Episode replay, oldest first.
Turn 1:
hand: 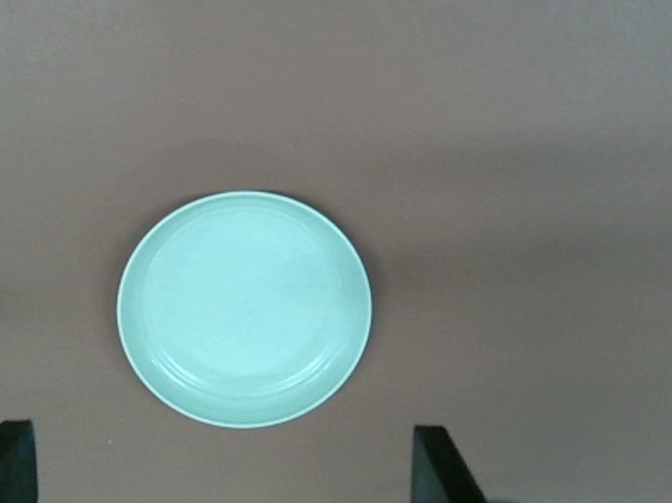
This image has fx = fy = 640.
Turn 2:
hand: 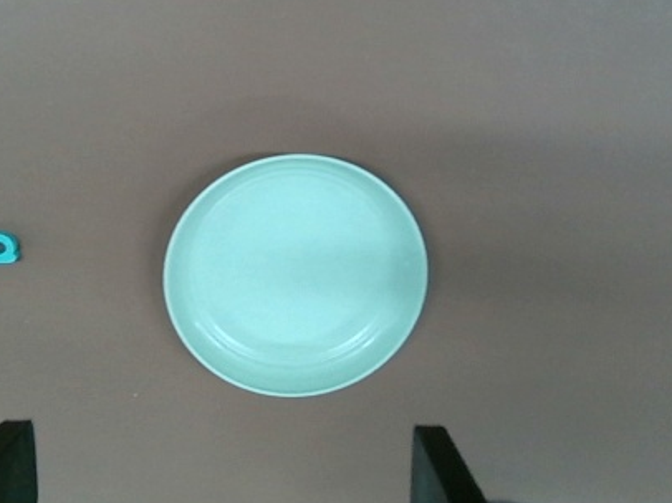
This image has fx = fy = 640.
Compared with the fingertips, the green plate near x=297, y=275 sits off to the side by 3.3 cm right.
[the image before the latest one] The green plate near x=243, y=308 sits 35.8 cm from the gripper's fingertips.
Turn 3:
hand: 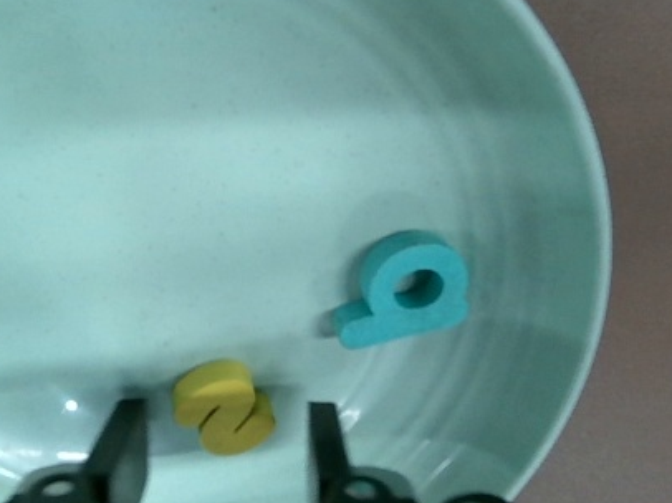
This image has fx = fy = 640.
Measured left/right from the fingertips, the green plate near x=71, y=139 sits 3.0 cm left.
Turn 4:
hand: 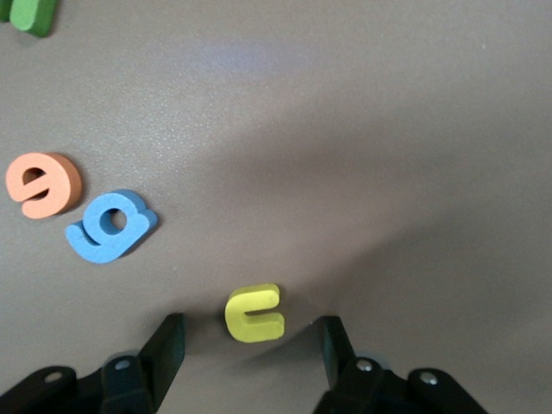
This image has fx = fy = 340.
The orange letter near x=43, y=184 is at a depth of 13.3 cm.
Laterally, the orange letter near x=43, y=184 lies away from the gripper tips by 8.4 cm left.
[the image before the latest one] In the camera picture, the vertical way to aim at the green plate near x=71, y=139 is up.
